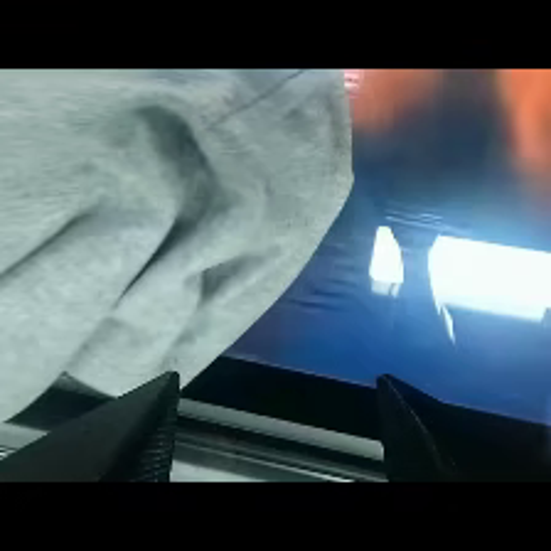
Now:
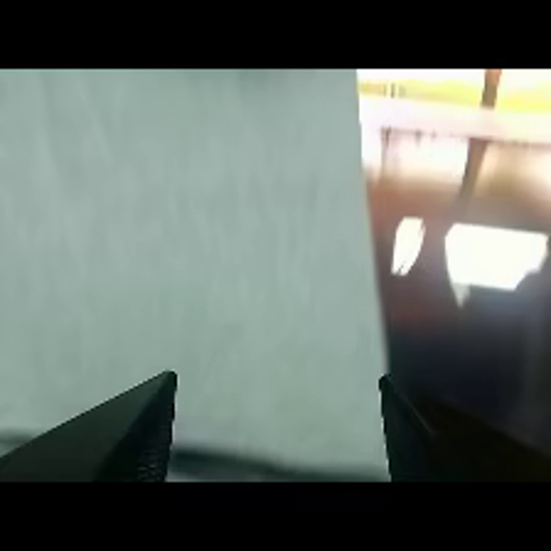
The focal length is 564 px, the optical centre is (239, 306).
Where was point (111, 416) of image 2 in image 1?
on the gripper
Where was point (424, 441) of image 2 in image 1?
on the gripper
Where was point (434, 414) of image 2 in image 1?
on the gripper
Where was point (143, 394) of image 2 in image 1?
on the gripper
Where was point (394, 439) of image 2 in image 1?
on the gripper
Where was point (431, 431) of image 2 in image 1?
on the gripper
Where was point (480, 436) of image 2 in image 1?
on the gripper
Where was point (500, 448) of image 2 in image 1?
on the gripper
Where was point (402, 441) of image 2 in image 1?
on the gripper
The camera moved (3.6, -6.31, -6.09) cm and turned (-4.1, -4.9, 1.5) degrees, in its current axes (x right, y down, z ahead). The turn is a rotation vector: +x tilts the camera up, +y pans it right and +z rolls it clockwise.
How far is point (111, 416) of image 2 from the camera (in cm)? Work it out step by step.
In image 1: it moves with the camera, so can't triangulate
Depth ≈ 13.1 cm
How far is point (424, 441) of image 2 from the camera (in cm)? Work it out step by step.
In image 1: it moves with the camera, so can't triangulate
Depth ≈ 13.6 cm
